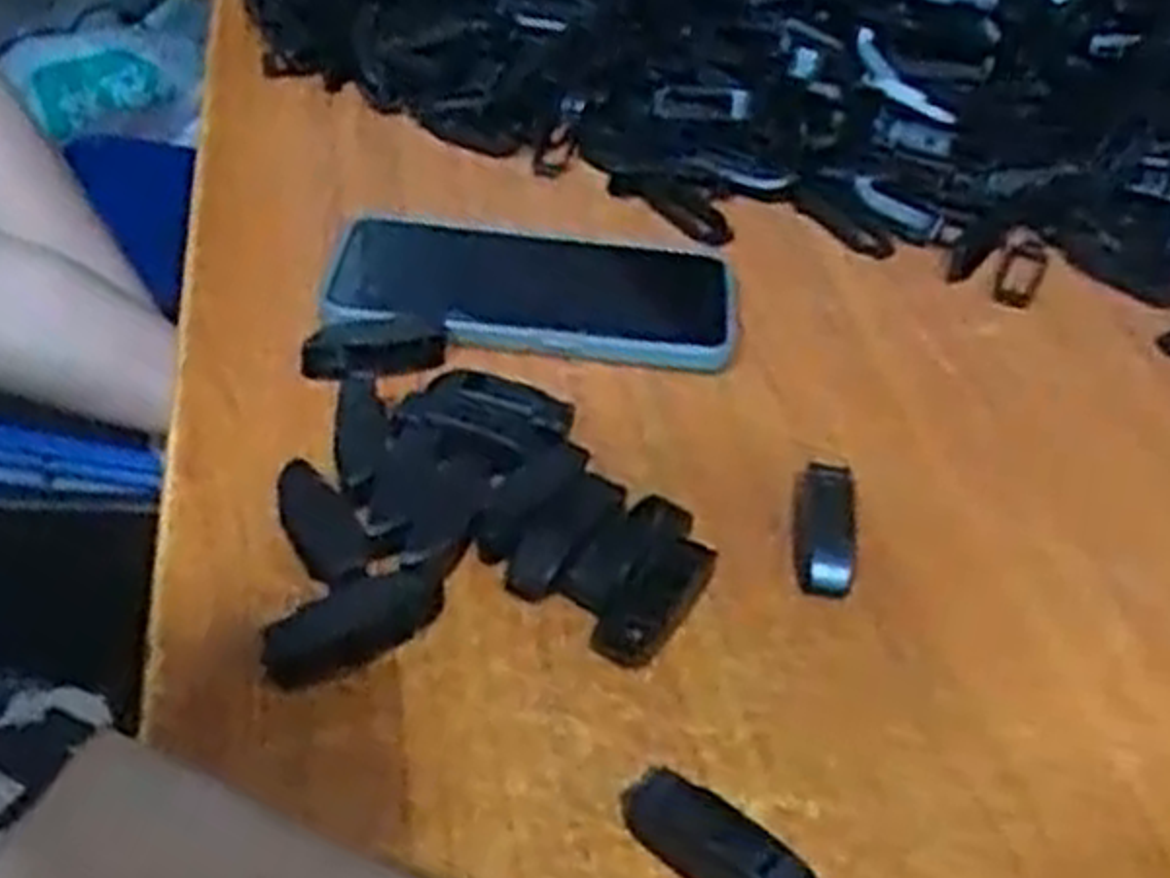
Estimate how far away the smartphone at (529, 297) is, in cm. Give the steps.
Opposite edges: (327, 270), (738, 319)
Actual size across the line of sight ≈ 16.8 cm
Size in the image = √((738 - 327)² + (319 - 270)²) = 414 px
Focal length ≈ 1460 px
Distance = focal length · actual size / size in the image = 1460 · 16.8 / 414 = 59.2 cm
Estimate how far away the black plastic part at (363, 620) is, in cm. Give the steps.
Opposite edges: (262, 666), (444, 584)
Actual size across the line of sight ≈ 6.0 cm
Size in the image = √((444 - 262)² + (666 - 584)²) = 200 px
Distance = focal length · actual size / size in the image = 1460 · 6.0 / 200 = 43.8 cm
